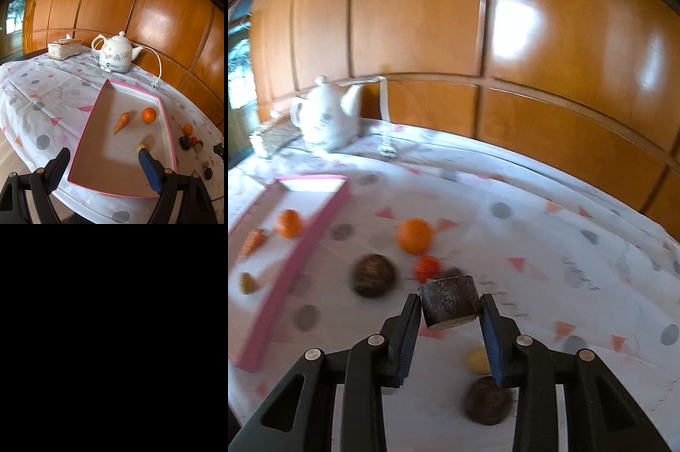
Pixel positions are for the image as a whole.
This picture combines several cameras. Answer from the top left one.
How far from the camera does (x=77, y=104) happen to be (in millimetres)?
254

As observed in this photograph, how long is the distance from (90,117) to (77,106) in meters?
0.07

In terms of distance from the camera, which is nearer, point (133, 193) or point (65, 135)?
point (133, 193)

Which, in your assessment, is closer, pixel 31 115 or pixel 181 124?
pixel 31 115

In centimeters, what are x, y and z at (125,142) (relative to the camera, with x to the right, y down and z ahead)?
(2.9, 6.1, 21.0)

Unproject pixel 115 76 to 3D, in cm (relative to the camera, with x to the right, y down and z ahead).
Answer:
(1.4, -14.3, 41.2)

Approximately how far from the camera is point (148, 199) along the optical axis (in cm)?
13.3

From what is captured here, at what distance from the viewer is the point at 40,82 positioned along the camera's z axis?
287mm

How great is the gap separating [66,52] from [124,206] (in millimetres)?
629

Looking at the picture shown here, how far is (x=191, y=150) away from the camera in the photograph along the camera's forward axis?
25.5 cm

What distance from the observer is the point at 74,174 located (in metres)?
0.14

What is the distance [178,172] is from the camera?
0.19 m

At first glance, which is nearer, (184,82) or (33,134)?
(33,134)

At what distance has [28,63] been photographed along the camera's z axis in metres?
0.39

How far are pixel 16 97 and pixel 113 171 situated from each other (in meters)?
0.32

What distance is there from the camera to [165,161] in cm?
19.6

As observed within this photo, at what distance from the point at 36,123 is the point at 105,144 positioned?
0.503 feet
